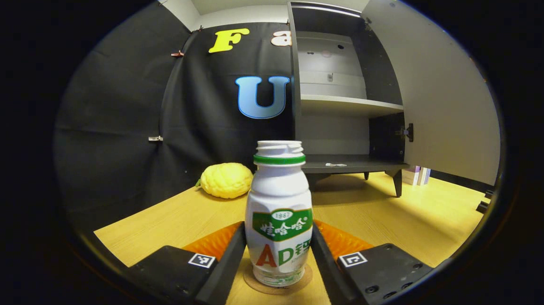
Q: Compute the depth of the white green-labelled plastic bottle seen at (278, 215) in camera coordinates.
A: The depth is 93 millimeters.
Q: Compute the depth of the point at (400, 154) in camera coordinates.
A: The depth is 366 millimeters.
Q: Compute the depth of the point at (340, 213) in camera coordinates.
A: The depth is 341 millimeters.
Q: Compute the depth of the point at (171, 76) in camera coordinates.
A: The depth is 728 millimeters.
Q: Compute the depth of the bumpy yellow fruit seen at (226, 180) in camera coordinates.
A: The depth is 451 millimeters.
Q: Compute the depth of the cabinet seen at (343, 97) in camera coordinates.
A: The depth is 337 millimeters.
